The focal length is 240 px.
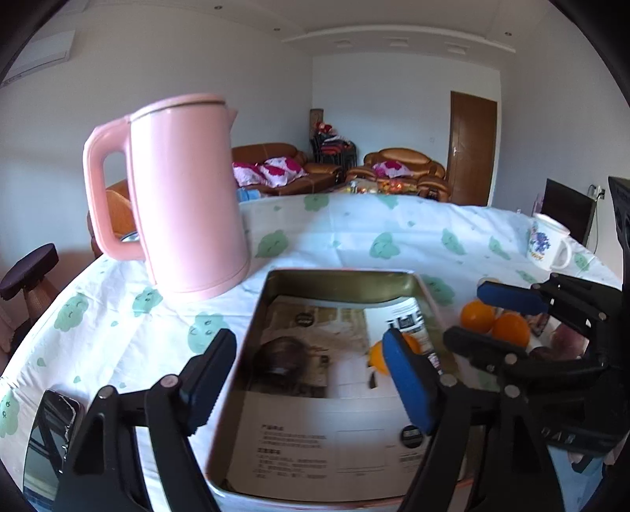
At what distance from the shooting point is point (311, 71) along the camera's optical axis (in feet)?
11.605

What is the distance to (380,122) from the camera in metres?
3.526

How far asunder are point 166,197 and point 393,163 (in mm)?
3607

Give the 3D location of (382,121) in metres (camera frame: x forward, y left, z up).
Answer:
(3.511, -1.300, 2.610)

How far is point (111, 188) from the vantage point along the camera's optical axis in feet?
3.070

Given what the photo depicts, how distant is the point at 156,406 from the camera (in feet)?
0.186

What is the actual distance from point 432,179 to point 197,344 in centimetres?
360.7

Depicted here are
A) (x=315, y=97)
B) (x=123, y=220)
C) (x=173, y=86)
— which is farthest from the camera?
(x=315, y=97)

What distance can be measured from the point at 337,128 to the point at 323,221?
4407 millimetres

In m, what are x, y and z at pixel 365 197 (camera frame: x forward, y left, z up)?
(0.412, -0.104, 0.131)

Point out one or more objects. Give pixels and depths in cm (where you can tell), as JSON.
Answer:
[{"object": "tabletop", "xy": [354, 236], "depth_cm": 37.8}, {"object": "flat metal tin", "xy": [339, 276], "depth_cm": 23.4}, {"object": "dark round fruit", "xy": [282, 357], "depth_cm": 16.1}, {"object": "tall pink kettle", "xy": [181, 193], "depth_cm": 21.0}, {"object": "dark phone", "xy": [49, 437]}]

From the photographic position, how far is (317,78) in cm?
358.5

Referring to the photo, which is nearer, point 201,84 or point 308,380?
point 308,380

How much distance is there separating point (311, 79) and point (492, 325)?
507.9 cm

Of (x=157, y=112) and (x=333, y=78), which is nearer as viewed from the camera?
(x=157, y=112)

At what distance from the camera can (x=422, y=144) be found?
11.109 ft

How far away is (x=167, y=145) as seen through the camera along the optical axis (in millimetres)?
181

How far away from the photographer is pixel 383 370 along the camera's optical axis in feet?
0.571
